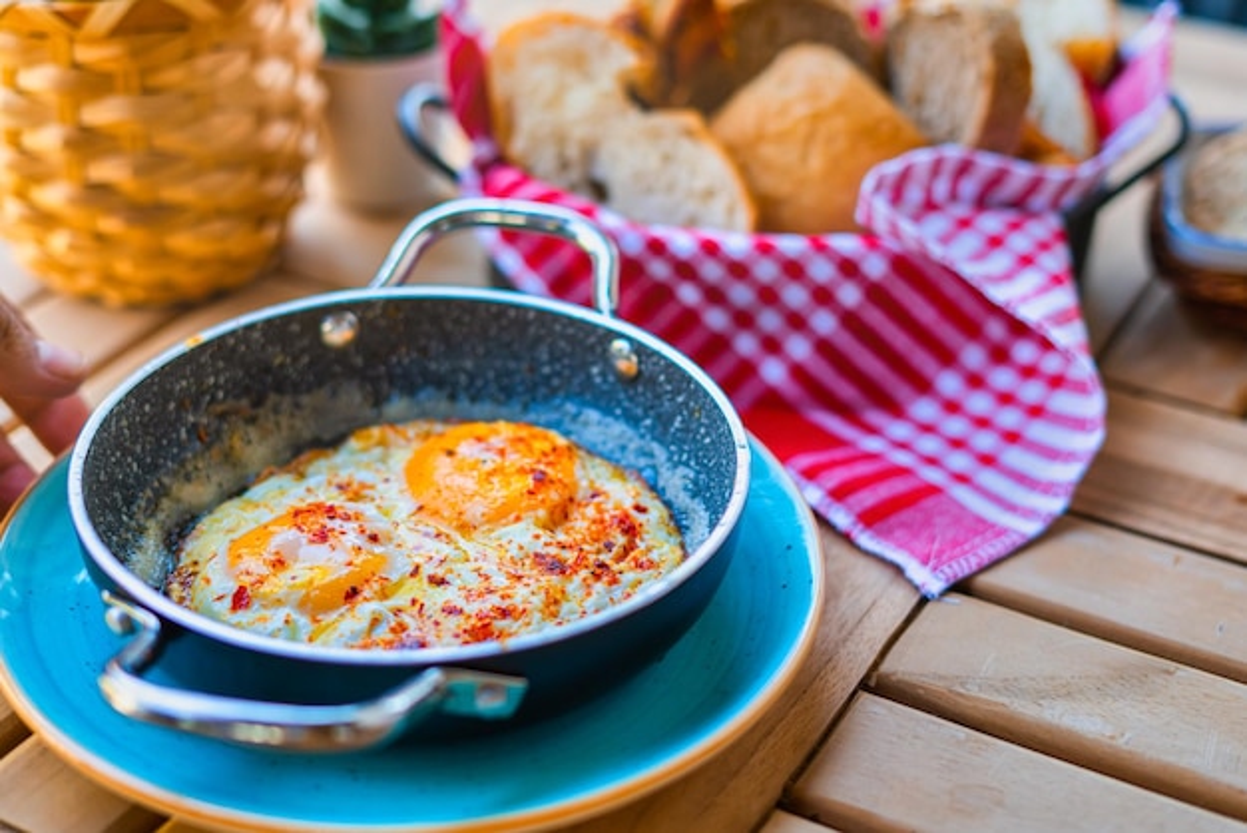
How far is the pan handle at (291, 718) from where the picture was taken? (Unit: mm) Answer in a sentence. The distance from the camera to the pan handle at (291, 718) is 432mm.
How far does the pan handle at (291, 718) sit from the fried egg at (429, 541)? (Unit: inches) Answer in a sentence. As the crow flies, the fried egg at (429, 541) to the pan handle at (291, 718) is 3.9in.
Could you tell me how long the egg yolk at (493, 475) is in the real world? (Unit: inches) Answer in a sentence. The longest side of the egg yolk at (493, 475) is approximately 1.7in.
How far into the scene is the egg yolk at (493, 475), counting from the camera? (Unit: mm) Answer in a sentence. From the lens, the egg yolk at (493, 475) is about 541mm away.
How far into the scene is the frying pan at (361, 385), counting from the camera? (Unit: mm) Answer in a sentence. The frying pan at (361, 385) lies at roughly 591mm from the camera.
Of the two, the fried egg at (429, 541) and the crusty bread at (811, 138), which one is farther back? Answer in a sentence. Between the crusty bread at (811, 138) and the fried egg at (429, 541), the one that lies farther from the camera is the crusty bread.
